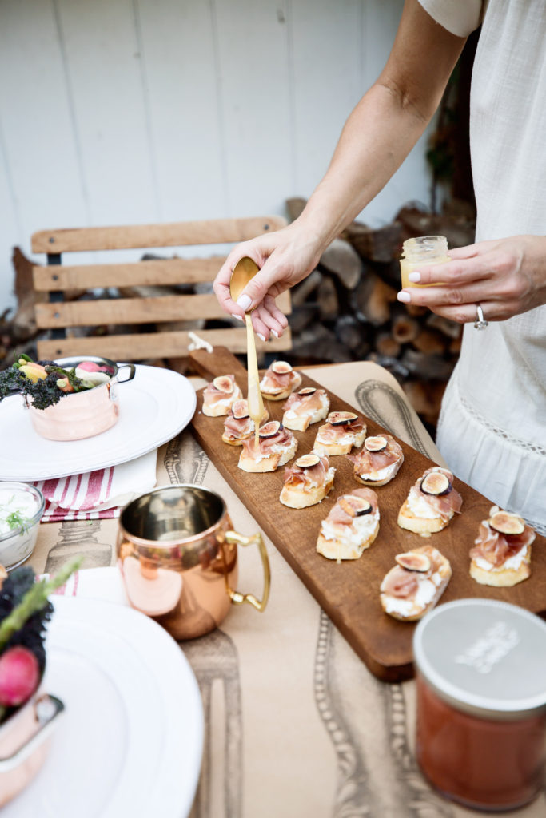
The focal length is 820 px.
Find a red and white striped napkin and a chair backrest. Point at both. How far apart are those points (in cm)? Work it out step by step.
Red and white striped napkin: at (98, 490), depth ≈ 79.0 cm
Chair backrest: at (149, 284), depth ≈ 145.9 cm
Offset in the image plane ≈ 30.4 cm
Depth offset = 145.9 − 79.0 = 66.9 cm
Straight-line distance = √(offset in the image plane² + depth offset²) = √(30.4² + 66.9²) = 73.5 cm
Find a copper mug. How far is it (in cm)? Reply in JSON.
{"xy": [183, 558], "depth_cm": 57.2}
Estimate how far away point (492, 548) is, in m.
0.637
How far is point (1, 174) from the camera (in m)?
1.807
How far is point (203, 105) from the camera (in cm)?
180.5
